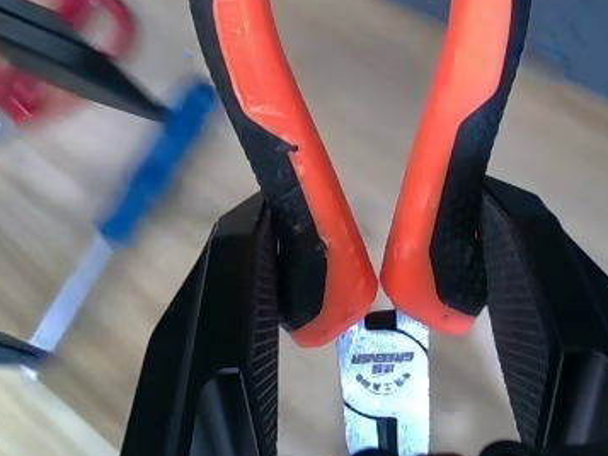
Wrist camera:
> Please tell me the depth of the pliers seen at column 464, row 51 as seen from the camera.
Roughly 110 mm from the viewpoint.
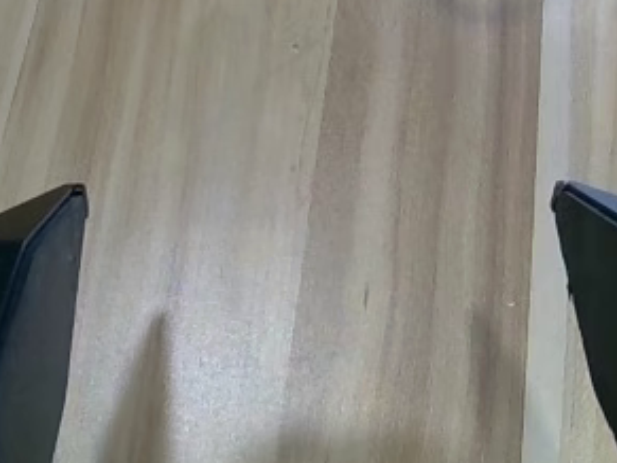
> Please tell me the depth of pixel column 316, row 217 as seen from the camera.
Roughly 216 mm from the viewpoint.
